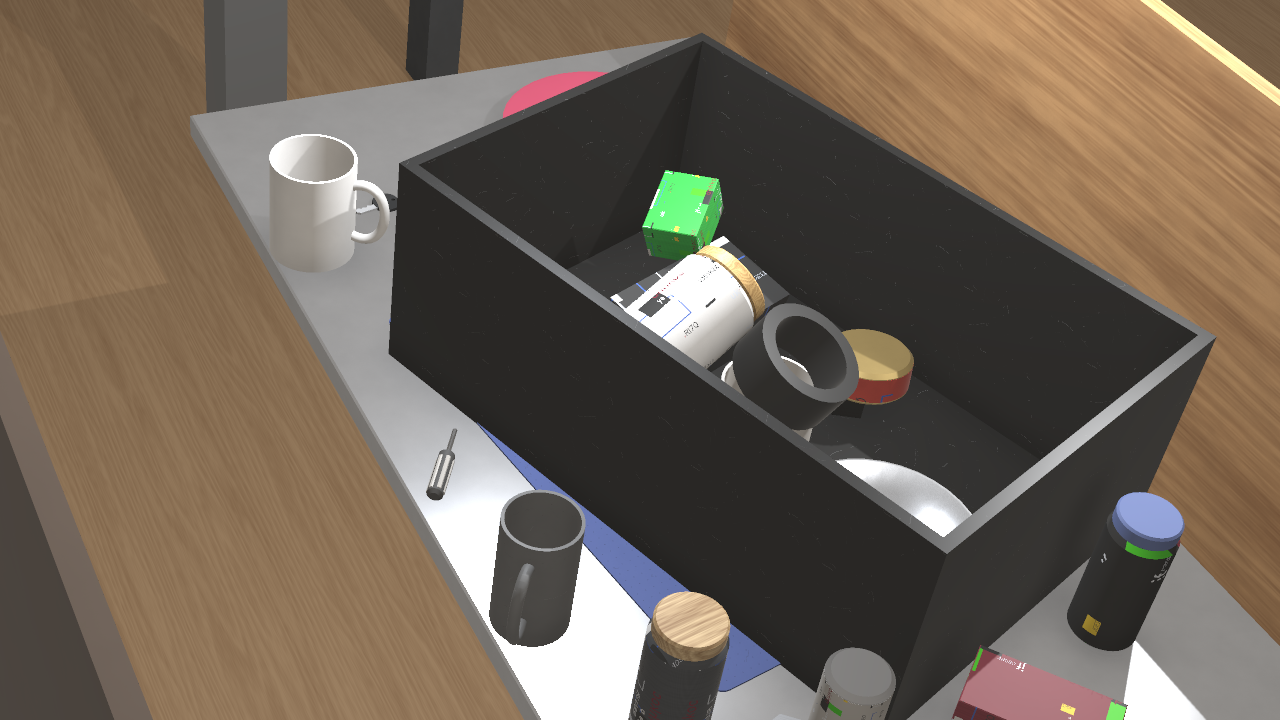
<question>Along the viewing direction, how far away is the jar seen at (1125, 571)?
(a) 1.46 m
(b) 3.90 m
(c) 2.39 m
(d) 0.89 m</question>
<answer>a</answer>
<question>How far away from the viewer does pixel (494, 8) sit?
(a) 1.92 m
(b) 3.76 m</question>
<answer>b</answer>
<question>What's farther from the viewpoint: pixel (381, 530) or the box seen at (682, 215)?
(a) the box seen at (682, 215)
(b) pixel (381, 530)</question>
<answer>b</answer>
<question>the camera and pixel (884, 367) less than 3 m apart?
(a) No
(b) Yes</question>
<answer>b</answer>
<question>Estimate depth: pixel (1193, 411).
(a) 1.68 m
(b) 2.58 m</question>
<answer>a</answer>
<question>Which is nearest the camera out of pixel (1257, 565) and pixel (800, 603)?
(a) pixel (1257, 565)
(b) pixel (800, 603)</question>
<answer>b</answer>
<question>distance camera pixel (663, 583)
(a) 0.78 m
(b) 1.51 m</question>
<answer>b</answer>
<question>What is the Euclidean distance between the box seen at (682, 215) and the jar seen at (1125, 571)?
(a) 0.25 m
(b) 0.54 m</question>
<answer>b</answer>
